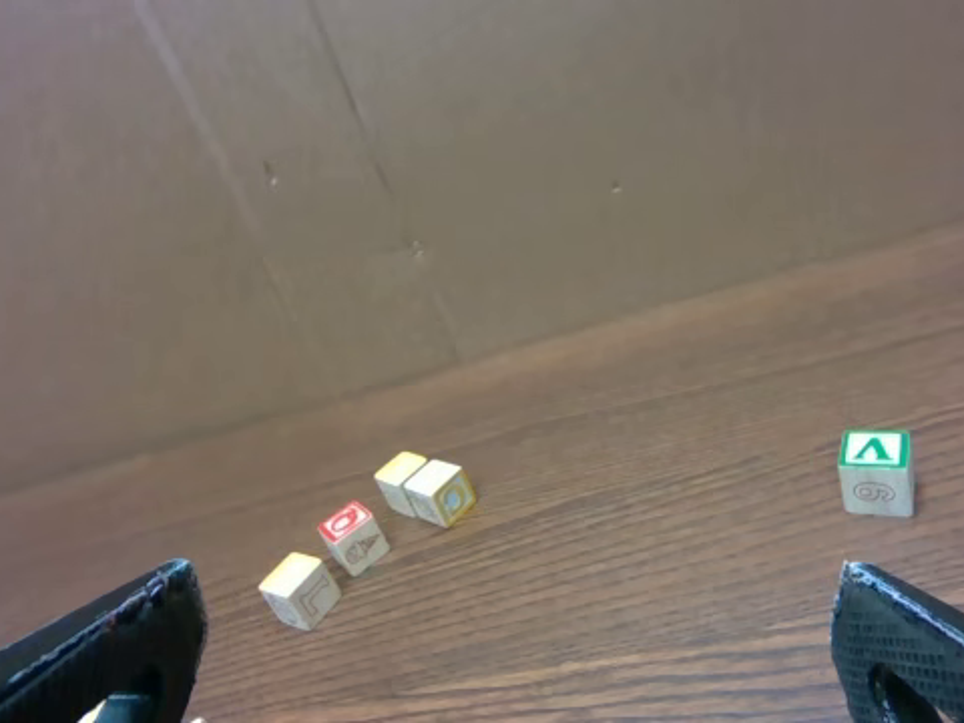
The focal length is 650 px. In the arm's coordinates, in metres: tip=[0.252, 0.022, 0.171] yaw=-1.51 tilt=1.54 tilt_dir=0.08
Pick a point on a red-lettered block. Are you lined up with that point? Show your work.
Red-lettered block: at (352, 535)
Going straight down, the gripper lands: below the picture
Error right in the picture ≈ -0.166 m
Error up in the picture ≈ 0.243 m
Picture right, in the arm's axes = (cos(yaw), sin(yaw)) = (cos(-1.51), sin(-1.51)) = (0.061, -0.998)
Picture up, in the arm's axes = (-sin(yaw), cos(yaw)) = (0.998, 0.061)
Move = error right × picture right + error up × picture up = -0.166 × (0.061, -0.998) + 0.243 × (0.998, 0.061) = (0.232, 0.180) m
New position = tip + move = (0.252, 0.022) + (0.232, 0.180) = (0.484, 0.202) m
Length of the move = √(0.232² + 0.180²) = 0.294 m
Lined up (within 0.02 m)? 0.294 ≥ 0.02, so no
